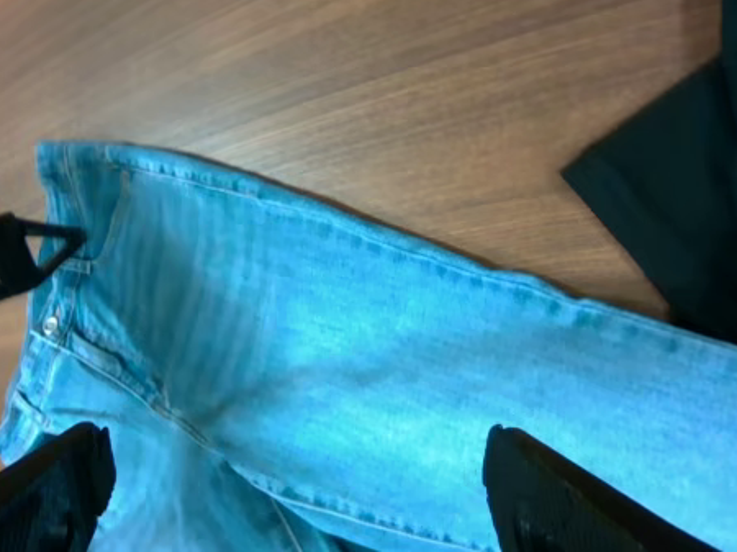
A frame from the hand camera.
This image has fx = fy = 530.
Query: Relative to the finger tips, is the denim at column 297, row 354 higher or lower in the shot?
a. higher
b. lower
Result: a
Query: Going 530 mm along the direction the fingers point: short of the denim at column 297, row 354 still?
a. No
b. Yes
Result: a
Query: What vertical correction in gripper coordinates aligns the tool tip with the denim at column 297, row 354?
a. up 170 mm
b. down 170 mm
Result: b
